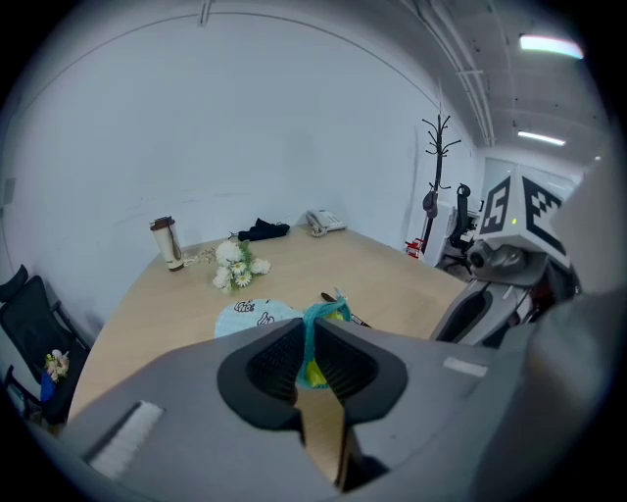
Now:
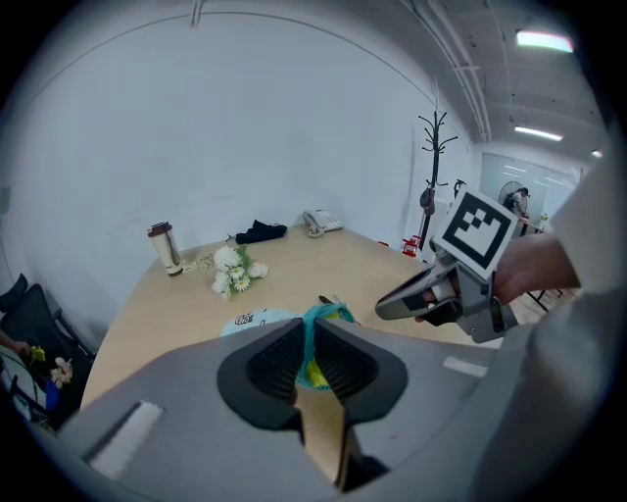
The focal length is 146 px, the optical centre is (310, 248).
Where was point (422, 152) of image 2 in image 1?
[426, 155]
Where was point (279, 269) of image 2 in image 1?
[281, 266]
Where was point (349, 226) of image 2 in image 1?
[352, 227]
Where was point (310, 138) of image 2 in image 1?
[314, 139]
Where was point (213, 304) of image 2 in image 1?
[213, 299]
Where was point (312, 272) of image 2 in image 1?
[314, 269]
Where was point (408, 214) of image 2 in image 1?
[410, 217]
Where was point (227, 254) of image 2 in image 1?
[229, 249]
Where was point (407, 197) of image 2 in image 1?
[409, 200]
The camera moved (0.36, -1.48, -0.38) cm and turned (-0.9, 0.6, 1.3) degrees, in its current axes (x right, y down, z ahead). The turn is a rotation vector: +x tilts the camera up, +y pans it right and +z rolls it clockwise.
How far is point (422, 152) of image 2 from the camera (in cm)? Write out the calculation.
Same point in image 1: (426, 155)
Lens distortion: too large to triangulate
Depth ≈ 125.0 cm
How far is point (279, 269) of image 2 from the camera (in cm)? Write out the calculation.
Same point in image 1: (281, 266)
Lens distortion: small
Without the rotation = (281, 266) rotated by (0.9, -0.6, -1.3) degrees = (280, 264)
Disparity in y = 264 - 269 = -5 px, too small to triangulate
Depth ≈ 46.1 cm
